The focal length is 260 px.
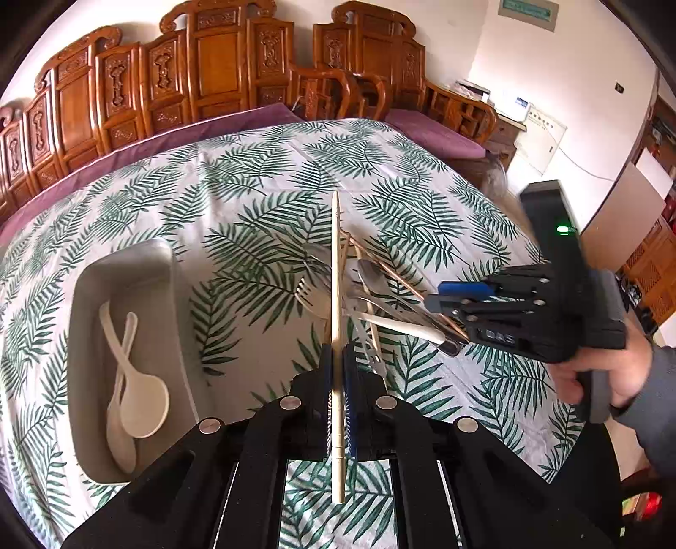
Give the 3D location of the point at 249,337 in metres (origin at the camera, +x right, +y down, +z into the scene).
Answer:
(-0.079, 0.044, 0.219)

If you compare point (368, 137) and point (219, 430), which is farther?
point (368, 137)

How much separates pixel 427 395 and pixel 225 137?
598 mm

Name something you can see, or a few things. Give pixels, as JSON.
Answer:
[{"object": "grey tray", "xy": [85, 296]}, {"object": "pale bamboo chopstick", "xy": [336, 296]}]

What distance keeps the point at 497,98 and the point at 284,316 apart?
1.983 m

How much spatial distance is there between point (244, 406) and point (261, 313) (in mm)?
88

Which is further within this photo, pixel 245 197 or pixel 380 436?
pixel 245 197

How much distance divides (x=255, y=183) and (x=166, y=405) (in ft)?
1.073

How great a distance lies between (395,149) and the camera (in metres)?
0.512

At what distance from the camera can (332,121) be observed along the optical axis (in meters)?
0.562

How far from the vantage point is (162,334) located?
0.202m

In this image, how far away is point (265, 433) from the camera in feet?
0.203

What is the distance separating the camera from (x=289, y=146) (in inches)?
17.75

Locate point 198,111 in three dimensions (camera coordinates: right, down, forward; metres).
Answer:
(-0.601, -0.764, 0.814)

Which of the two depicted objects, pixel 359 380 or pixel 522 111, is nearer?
pixel 359 380

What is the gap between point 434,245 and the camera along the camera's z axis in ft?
1.073

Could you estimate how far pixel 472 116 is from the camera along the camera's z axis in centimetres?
99.0

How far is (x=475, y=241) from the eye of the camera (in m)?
0.349
